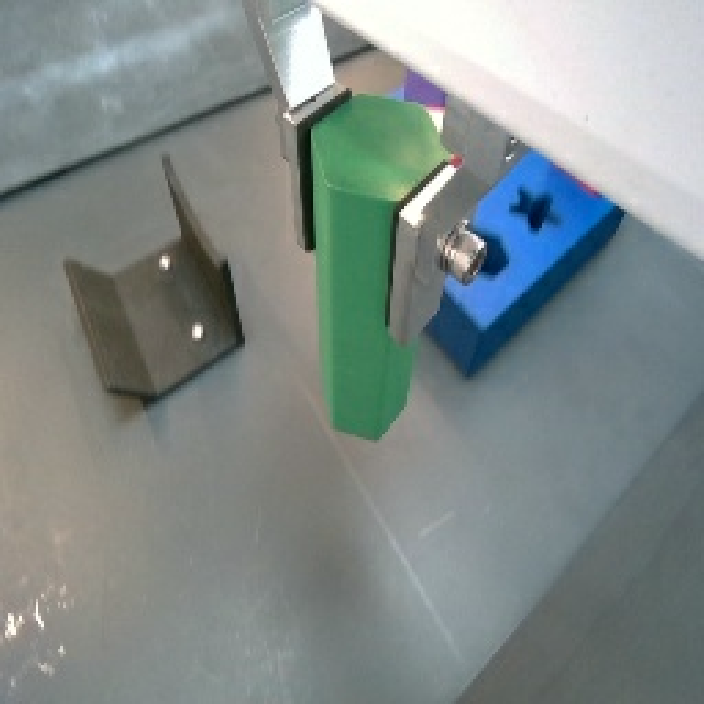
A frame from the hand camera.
1. Does the point at column 188, row 138 lie farther from the camera than the point at column 411, row 482? Return a boolean.
true
2. Does the point at column 155, row 455 appear closer to the camera than the point at column 130, row 193 in this picture? Return a boolean.
true
3. which one is more distant the point at column 114, row 67 or the point at column 499, row 595
Reply in plain English.
The point at column 114, row 67.
